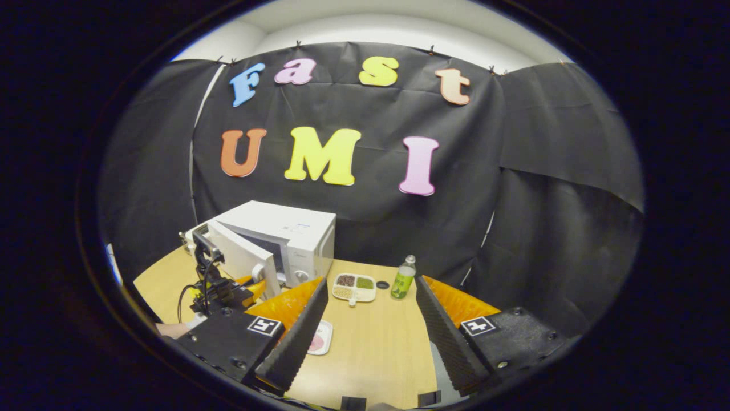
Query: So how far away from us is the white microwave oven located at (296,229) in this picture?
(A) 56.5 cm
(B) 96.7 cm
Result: (A)
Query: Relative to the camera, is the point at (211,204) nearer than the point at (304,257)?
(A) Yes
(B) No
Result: (B)
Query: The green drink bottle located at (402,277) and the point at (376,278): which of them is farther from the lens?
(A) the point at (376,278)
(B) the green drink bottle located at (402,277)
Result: (A)
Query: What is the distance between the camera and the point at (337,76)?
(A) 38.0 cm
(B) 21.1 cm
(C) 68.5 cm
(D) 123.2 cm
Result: (C)
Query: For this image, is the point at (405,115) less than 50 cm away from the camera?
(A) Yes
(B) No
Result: (B)
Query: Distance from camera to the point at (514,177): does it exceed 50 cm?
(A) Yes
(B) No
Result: (A)
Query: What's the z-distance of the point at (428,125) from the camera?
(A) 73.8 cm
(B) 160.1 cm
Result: (A)
